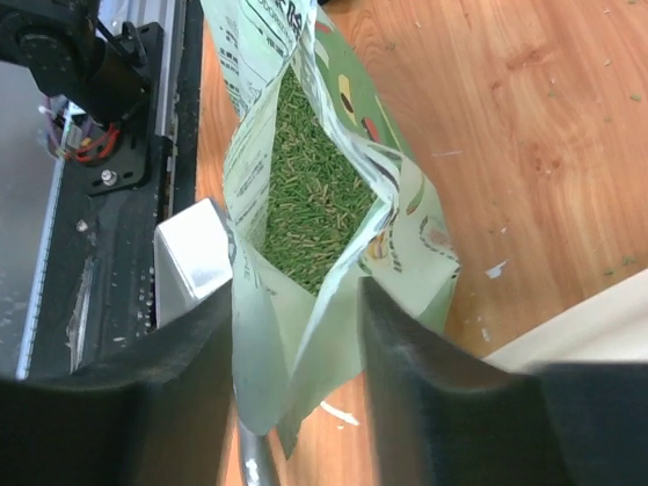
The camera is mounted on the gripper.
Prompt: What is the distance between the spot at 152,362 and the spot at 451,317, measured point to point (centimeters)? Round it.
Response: 24

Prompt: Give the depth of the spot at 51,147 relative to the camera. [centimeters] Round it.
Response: 47

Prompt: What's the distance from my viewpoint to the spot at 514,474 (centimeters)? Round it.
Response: 4

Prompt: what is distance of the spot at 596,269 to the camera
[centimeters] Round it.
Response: 27

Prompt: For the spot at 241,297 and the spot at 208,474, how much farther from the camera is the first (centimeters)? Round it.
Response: 3

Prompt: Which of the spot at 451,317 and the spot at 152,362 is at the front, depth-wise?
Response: spot at 152,362

